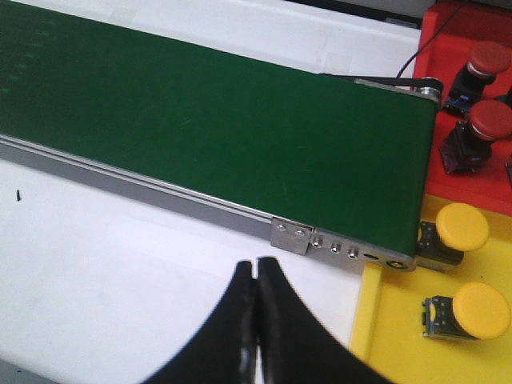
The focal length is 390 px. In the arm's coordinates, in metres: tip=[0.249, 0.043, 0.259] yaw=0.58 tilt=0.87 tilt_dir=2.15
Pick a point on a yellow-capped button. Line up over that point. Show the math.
Yellow-capped button: pixel (481, 308)
Where the gripper would land: (263, 364)
Error right in the image ≈ 0.149 m
Error up in the image ≈ 0.027 m
Image right, in the arm's axes = (cos(yaw), sin(yaw)) = (cos(0.58), sin(0.58)) = (0.836, 0.548)
Image up, in the arm's axes = (-sin(yaw), cos(yaw)) = (-0.548, 0.836)
Move = error right * image right + error up * image up = 0.149 * (0.836, 0.548) + 0.027 * (-0.548, 0.836) = (0.110, 0.104) m
New position = tip + move = (0.249, 0.043) + (0.110, 0.104) = (0.359, 0.147) m
Length of the move = sqrt(0.110^2 + 0.104^2) = 0.151 m
Lined up already (within 0.02 m)? 0.151 >= 0.02, so no
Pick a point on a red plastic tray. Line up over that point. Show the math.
Red plastic tray: pixel (486, 190)
Where the gripper would land: (263, 364)
Error right in the image ≈ 0.222 m
Error up in the image ≈ 0.153 m
Image right, in the arm's axes = (cos(yaw), sin(yaw)) = (cos(0.58), sin(0.58)) = (0.836, 0.548)
Image up, in the arm's axes = (-sin(yaw), cos(yaw)) = (-0.548, 0.836)
Move = error right * image right + error up * image up = 0.222 * (0.836, 0.548) + 0.153 * (-0.548, 0.836) = (0.102, 0.250) m
New position = tip + move = (0.249, 0.043) + (0.102, 0.250) = (0.351, 0.293) m
Length of the move = sqrt(0.102^2 + 0.250^2) = 0.270 m
Lined up already (within 0.02 m)? 0.270 >= 0.02, so no
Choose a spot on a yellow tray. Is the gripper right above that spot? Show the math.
Yellow tray: pixel (388, 340)
Where the gripper would land: (263, 364)
Error right in the image ≈ 0.106 m
Error up in the image ≈ 0.017 m
Image right, in the arm's axes = (cos(yaw), sin(yaw)) = (cos(0.58), sin(0.58)) = (0.836, 0.548)
Image up, in the arm's axes = (-sin(yaw), cos(yaw)) = (-0.548, 0.836)
Move = error right * image right + error up * image up = 0.106 * (0.836, 0.548) + 0.017 * (-0.548, 0.836) = (0.079, 0.072) m
New position = tip + move = (0.249, 0.043) + (0.079, 0.072) = (0.328, 0.115) m
Length of the move = sqrt(0.079^2 + 0.072^2) = 0.107 m
Lined up (within 0.02 m)? 0.107 >= 0.02, so no
